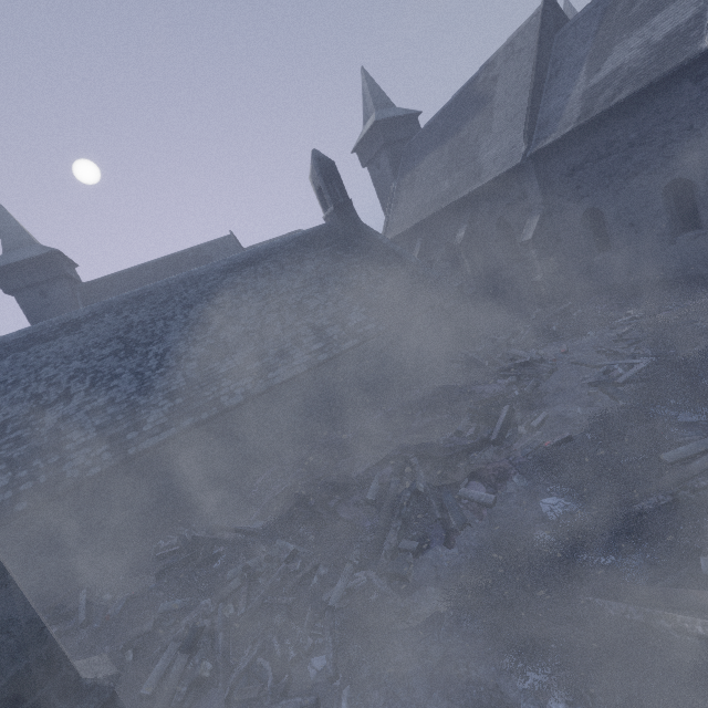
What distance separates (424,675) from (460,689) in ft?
1.76

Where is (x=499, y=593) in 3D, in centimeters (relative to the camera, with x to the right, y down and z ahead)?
(205, 337, 498)

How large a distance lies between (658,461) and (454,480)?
12.3ft

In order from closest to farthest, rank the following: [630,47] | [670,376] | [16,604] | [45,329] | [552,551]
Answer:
[16,604] → [552,551] → [670,376] → [630,47] → [45,329]

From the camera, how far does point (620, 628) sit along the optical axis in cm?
412

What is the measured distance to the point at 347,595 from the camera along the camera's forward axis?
20.9ft

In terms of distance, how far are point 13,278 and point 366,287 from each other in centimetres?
2468

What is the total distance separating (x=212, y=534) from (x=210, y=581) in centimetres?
183

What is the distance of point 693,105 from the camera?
10922 mm

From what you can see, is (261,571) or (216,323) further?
(216,323)

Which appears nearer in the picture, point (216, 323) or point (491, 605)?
point (491, 605)

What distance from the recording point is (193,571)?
29.3 ft

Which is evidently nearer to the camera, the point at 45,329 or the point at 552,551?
the point at 552,551

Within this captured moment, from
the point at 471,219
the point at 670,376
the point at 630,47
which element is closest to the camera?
the point at 670,376

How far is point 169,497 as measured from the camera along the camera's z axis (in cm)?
1234

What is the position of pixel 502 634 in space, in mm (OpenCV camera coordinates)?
(1998, 3766, 4754)

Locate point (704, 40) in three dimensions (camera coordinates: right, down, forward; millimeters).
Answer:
(9983, -8942, 10094)

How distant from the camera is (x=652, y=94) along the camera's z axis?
1159cm

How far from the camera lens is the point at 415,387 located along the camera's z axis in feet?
48.3

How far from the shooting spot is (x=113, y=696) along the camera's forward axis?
3.70m

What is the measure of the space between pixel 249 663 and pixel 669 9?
2075 cm

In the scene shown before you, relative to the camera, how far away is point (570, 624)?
4.45 metres

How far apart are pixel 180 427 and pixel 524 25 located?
23693mm
